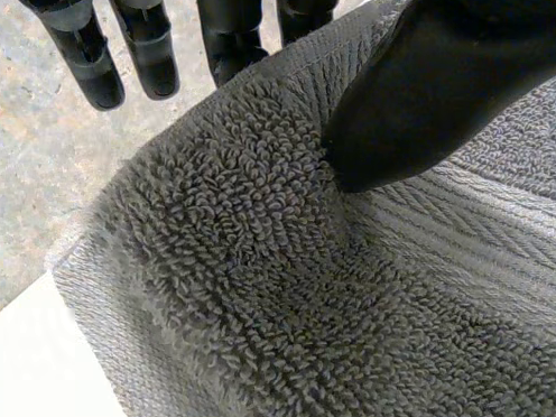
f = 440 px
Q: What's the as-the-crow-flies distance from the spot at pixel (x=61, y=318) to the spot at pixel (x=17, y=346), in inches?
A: 2 in.
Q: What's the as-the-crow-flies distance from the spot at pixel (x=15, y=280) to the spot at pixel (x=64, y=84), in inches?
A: 10 in.
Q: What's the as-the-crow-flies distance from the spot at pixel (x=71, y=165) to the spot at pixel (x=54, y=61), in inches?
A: 5 in.
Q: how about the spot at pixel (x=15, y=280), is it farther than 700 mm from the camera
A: No.
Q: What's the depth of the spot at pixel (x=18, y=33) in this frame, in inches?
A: 20 in.
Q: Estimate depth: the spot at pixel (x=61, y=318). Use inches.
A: 16 in.
